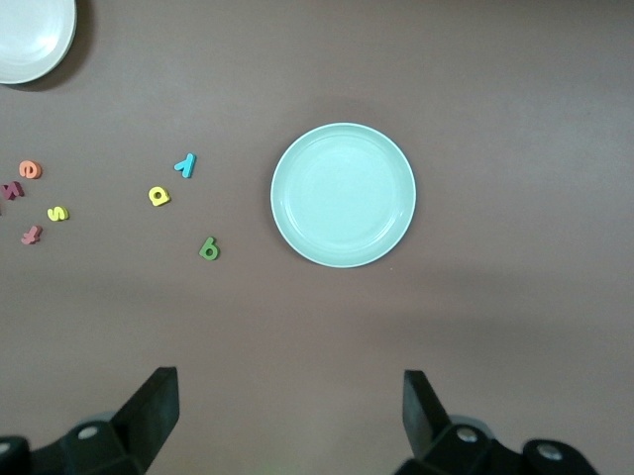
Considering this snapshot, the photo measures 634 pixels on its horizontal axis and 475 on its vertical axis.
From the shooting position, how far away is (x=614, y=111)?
1.702 ft

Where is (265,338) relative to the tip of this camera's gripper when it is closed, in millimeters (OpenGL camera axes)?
(-72, -95, -428)

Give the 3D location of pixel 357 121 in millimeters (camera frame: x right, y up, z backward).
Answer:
(52, 164, -531)

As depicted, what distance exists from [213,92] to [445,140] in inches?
12.94

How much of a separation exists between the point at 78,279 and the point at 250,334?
27.7cm

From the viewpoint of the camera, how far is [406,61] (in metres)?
0.516

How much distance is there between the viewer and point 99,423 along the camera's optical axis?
0.113 m

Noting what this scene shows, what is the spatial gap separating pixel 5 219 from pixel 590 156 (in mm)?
856

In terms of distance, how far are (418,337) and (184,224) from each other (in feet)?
1.280

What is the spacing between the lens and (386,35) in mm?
511

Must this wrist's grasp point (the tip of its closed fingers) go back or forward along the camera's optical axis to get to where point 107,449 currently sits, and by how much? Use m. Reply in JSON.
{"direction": "back", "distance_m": 0.064}

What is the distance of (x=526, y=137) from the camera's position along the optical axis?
20.79 inches

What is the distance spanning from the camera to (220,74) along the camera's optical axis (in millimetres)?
525

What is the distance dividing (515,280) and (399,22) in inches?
15.73

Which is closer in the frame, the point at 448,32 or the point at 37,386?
the point at 448,32

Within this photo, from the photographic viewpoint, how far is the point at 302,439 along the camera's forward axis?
619 millimetres

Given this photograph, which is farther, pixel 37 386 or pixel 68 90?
pixel 37 386

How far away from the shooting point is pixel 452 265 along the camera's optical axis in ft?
1.845

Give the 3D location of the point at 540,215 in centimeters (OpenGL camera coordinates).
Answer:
(31.7, 3.4, -54.6)

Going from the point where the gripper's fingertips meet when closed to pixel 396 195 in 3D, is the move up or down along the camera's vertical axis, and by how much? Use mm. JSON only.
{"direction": "up", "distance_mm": 121}

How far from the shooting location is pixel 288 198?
1.775ft

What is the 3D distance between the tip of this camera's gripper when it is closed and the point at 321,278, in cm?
40.9

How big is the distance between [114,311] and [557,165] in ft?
2.262

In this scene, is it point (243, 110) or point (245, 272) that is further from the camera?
point (245, 272)

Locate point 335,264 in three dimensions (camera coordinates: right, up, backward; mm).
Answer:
(22, -36, -546)
